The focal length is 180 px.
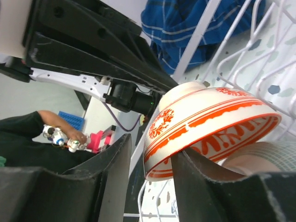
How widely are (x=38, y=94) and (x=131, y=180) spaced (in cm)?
205.8

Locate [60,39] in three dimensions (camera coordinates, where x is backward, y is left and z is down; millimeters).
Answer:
(-141, 71, -58)

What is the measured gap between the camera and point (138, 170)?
0.53 metres

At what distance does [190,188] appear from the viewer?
0.230 feet

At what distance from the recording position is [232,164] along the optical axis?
14.8cm

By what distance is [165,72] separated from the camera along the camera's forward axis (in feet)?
0.58

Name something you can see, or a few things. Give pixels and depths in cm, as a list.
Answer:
- bowl (217, 125): 9.9 cm

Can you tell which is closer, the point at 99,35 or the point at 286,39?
the point at 99,35

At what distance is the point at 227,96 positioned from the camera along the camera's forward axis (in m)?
0.11

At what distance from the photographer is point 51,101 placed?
2.15m

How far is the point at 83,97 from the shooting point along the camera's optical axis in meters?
2.32

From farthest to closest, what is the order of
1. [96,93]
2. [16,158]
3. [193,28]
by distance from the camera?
[16,158], [96,93], [193,28]

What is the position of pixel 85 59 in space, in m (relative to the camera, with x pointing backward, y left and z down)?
(-0.149, 0.055, -0.045)

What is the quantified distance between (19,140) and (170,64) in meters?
0.98

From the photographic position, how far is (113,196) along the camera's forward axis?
81 millimetres

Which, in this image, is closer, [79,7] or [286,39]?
[79,7]

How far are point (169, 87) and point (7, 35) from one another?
0.13 m

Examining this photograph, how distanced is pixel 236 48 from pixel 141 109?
0.31m
